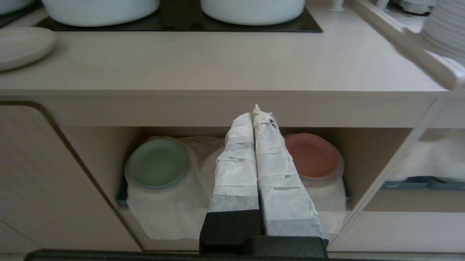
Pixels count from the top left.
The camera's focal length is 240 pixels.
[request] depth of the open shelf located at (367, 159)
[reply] 69.6 cm
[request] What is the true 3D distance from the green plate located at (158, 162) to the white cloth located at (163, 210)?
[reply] 16.5 cm
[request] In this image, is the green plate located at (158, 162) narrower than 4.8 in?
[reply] No
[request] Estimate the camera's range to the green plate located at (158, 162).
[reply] 82.5 cm
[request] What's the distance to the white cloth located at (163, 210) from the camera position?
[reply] 76.5 cm
